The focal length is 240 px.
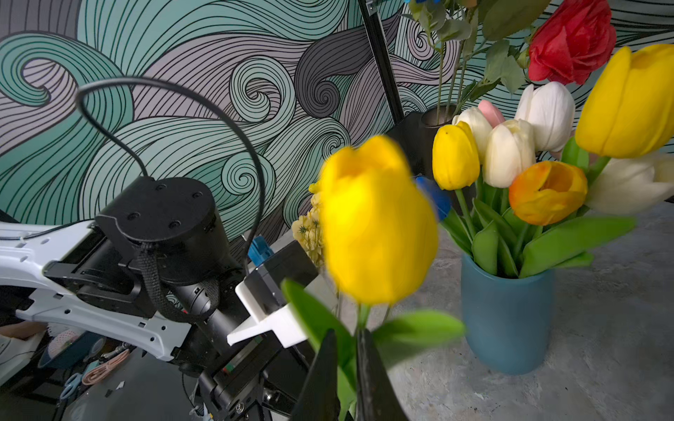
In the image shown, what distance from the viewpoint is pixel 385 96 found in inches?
30.63

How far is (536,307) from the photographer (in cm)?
22.1

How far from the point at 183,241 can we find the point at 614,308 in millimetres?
523

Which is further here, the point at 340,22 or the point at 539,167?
the point at 340,22

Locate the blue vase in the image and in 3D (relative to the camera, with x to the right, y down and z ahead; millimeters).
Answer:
(506,317), at (162, 101, 235)

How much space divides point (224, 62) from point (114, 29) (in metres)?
0.18

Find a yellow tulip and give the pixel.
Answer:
(379,226)

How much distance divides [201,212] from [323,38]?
2.030 ft

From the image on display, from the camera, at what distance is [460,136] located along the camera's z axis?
0.519 ft

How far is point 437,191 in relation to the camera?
0.591 ft

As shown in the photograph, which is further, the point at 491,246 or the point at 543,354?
the point at 543,354

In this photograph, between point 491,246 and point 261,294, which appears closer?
point 261,294

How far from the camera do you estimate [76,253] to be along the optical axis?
0.656ft

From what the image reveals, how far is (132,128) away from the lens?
19.19 inches

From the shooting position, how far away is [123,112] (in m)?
0.47

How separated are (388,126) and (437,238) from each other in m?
0.82

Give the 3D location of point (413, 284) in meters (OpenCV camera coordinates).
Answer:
(0.021, 0.021, 0.070)

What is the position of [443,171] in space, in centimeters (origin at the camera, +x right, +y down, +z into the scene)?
(7.2, -2.5, 16.9)

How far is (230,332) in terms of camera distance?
0.555ft
